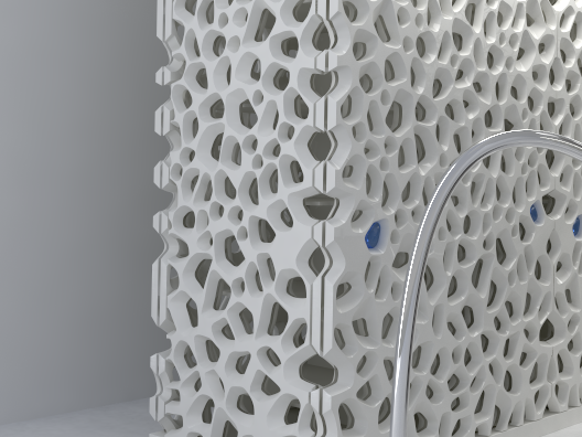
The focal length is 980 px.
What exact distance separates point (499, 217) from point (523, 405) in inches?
43.2

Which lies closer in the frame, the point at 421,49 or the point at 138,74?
the point at 421,49

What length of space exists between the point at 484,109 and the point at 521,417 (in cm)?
177

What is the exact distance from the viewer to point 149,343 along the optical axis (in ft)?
21.4

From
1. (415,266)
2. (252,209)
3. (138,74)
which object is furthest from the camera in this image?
(138,74)

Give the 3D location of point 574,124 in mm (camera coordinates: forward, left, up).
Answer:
(5996, -1727, 576)

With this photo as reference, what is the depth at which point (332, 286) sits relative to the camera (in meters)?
4.36

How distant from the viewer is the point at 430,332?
4935mm

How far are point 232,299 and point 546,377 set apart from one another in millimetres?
2124

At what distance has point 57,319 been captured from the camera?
5981mm

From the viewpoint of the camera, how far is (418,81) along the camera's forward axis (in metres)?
4.84

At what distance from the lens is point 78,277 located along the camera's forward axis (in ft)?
19.9

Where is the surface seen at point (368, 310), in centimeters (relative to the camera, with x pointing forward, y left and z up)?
(460, -36, -43)

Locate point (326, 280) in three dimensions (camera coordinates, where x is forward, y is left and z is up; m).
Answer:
(4.39, -0.16, -0.28)

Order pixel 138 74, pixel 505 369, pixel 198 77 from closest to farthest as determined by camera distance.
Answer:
pixel 198 77 → pixel 505 369 → pixel 138 74

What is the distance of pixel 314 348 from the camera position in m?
4.44

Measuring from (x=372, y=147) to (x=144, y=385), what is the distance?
2.76 meters

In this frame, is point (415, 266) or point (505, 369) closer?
point (415, 266)

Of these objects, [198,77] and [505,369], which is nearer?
[198,77]

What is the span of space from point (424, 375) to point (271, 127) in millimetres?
1448

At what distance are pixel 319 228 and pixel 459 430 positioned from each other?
5.07 ft

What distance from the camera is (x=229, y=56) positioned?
4.78 metres

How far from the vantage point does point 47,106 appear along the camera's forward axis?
585 centimetres
